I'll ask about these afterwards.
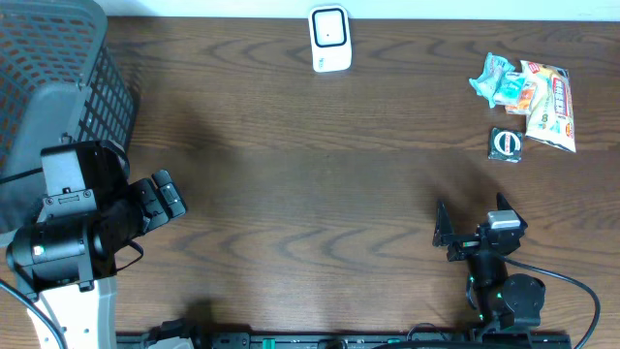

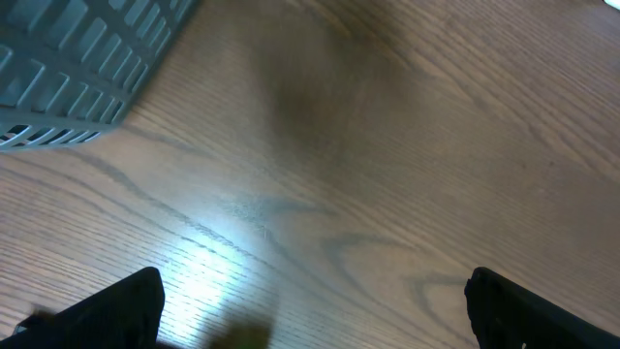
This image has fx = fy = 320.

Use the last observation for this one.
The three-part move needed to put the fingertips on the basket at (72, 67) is 13.4 centimeters to the left, 5.0 centimeters up and 11.2 centimeters forward.
